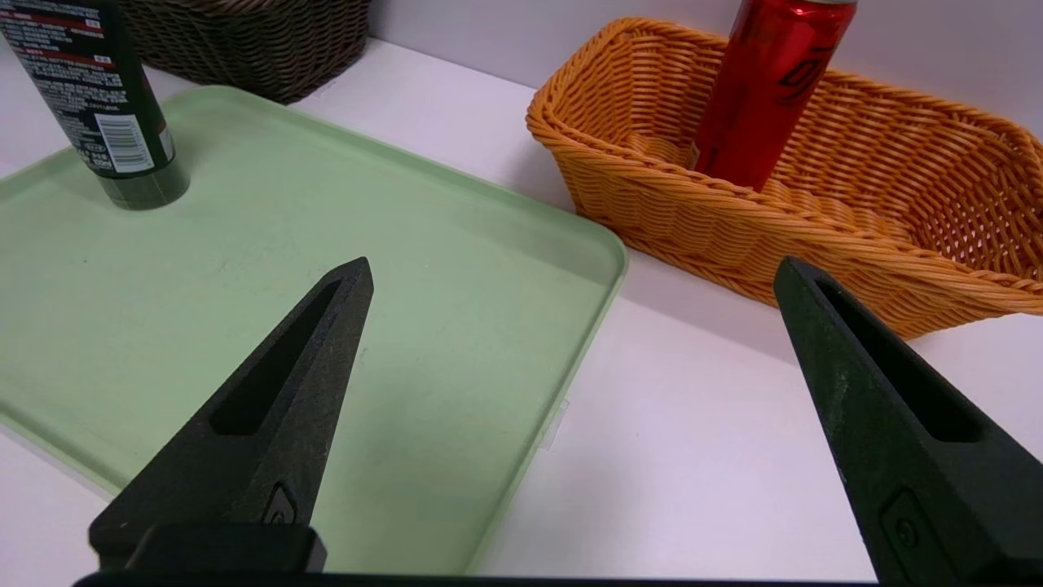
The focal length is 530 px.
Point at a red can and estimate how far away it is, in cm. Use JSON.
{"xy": [787, 31], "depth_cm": 27.4}
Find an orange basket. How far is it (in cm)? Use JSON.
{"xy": [899, 198], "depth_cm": 38.0}
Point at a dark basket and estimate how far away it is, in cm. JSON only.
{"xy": [270, 47], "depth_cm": 39.3}
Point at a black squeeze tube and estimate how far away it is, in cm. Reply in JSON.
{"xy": [67, 35], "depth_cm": 27.6}
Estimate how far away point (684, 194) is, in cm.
27.1
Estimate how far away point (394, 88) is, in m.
0.476
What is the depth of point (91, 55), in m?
0.280
